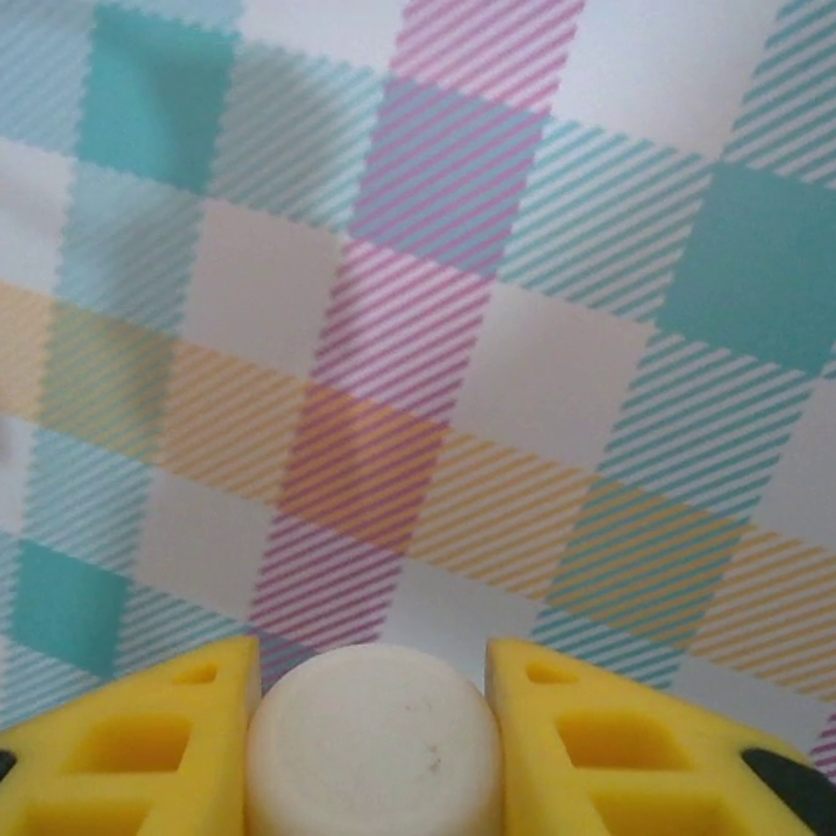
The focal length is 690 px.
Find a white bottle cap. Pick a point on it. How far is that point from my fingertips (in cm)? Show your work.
Where the fingertips would meet: pixel (373, 678), depth ≈ 9.3 cm
White bottle cap: pixel (373, 741), depth ≈ 7.8 cm
Forward = object depth − fingertip depth = 7.8 − 9.3 = -1.5 cm
Right of the fingertips ≈ 0.0 cm
Down from the fingertips ≈ 0.2 cm
Straight-line distance = √(forward² + right² + down²) = √((-1.5)² + 0.0² + 0.2²) = 1.5 cm
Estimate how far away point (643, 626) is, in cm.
40.6
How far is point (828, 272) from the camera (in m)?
0.344
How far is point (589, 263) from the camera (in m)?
0.366
